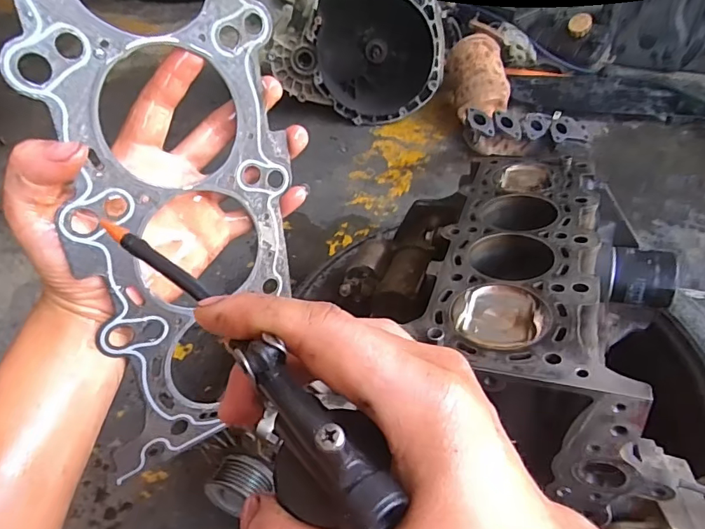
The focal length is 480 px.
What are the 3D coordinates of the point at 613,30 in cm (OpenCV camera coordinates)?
(79.5, -71.5, 146.7)

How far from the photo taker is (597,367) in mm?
326

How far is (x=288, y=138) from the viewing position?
0.313 m

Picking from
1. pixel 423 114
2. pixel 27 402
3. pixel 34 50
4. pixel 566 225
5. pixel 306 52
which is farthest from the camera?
pixel 423 114

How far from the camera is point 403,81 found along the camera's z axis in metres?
1.393

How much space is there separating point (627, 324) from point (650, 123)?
0.877 m

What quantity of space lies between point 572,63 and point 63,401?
1.617 meters

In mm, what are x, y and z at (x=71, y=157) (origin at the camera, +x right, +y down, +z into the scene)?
(-135, -51, 230)

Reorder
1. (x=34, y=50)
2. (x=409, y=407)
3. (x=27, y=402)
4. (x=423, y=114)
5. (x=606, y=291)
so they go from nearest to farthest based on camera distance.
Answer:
(x=409, y=407) < (x=34, y=50) < (x=27, y=402) < (x=606, y=291) < (x=423, y=114)

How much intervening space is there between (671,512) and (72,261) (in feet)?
1.511

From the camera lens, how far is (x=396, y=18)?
4.177 feet

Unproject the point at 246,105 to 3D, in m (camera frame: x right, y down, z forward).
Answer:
(-0.064, -0.096, 0.289)

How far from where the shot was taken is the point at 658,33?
143.9 cm

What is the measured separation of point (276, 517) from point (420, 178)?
3.476ft

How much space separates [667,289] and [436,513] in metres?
0.529

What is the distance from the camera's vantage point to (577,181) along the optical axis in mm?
535

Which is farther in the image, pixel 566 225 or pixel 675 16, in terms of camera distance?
pixel 675 16

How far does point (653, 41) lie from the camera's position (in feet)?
4.778

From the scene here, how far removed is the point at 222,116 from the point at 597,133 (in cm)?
123.0

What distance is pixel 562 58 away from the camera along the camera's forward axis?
1481mm

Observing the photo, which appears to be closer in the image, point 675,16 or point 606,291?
point 606,291

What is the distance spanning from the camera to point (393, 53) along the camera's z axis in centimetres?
133.3
